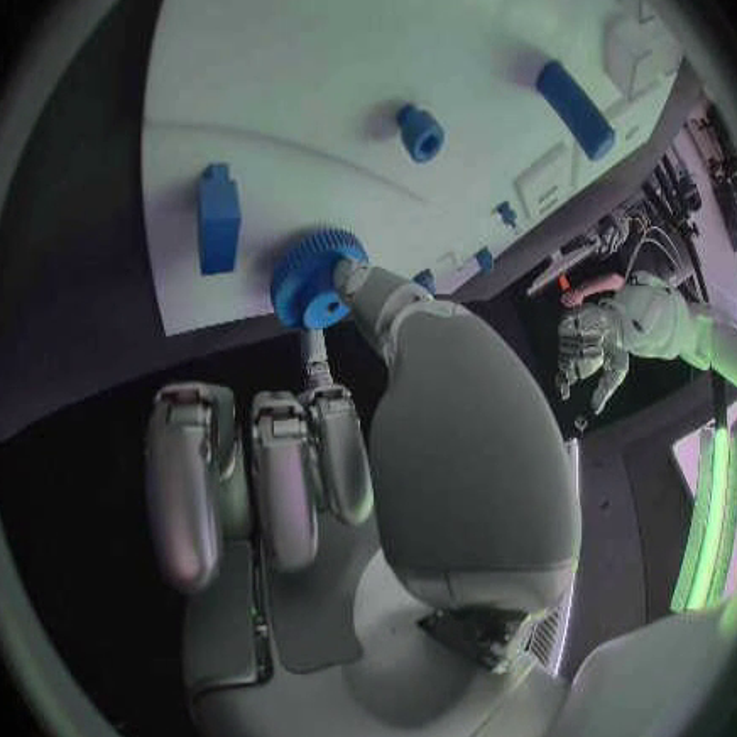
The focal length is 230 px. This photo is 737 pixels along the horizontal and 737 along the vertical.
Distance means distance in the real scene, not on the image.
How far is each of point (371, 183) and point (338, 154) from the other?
0.026 m

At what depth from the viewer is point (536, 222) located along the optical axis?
23.0cm

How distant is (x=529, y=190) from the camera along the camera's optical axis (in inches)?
5.62

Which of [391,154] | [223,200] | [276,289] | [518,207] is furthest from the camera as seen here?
[518,207]

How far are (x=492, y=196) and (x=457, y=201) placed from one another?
0.142ft

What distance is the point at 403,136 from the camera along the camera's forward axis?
0.201 ft

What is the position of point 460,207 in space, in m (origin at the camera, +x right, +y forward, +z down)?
(0.068, 0.144, -0.096)

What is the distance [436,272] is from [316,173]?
0.208 metres

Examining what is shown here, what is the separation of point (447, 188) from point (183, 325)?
175 mm

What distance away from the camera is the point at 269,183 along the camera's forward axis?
0.232 ft

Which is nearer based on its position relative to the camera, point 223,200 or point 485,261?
point 223,200

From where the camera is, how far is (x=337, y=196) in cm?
9.1

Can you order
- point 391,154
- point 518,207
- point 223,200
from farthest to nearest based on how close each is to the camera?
point 518,207
point 391,154
point 223,200

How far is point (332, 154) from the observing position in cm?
6.7

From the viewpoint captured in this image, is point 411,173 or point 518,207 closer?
point 411,173

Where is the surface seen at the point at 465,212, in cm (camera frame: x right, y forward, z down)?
(7.7, 15.5, -10.1)

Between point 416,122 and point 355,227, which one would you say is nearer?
point 416,122

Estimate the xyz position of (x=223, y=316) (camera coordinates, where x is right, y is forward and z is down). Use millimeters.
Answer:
(-95, 131, -27)

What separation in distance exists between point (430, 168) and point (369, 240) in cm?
5.5

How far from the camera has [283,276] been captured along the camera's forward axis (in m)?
0.115

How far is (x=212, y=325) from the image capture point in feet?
0.450

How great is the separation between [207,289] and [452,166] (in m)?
0.142

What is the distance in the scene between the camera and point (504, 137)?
8.6cm
